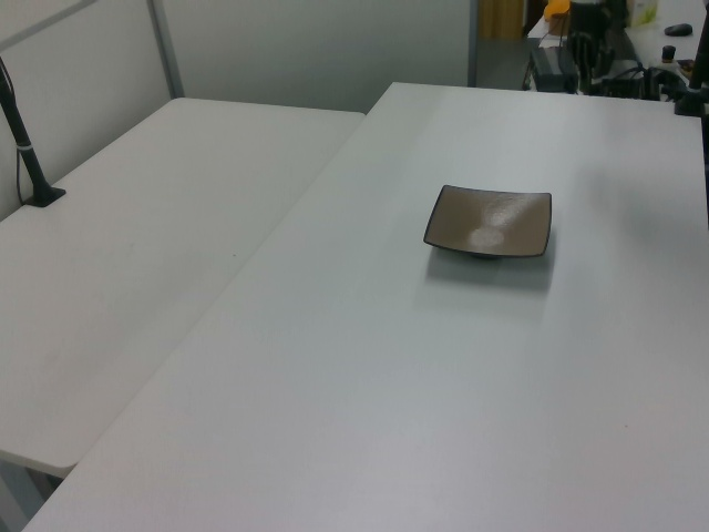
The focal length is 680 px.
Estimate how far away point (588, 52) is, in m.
1.25
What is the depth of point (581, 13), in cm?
120.8
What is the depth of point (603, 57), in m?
1.22
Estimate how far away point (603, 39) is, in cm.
122.8
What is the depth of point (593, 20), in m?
1.21
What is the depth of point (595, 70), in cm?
125.1
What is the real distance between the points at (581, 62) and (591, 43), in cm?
6.1
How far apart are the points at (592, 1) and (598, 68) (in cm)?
11.9
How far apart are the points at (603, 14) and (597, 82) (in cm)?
13.0
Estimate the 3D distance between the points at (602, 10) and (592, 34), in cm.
4.5
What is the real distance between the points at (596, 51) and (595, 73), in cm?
3.9
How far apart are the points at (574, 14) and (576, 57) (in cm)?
9.8
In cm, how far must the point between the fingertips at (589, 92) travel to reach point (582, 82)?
2.5
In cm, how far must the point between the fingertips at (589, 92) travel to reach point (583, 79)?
2.9
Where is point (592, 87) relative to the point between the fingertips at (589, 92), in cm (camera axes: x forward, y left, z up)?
-3.1, 0.7, 0.3
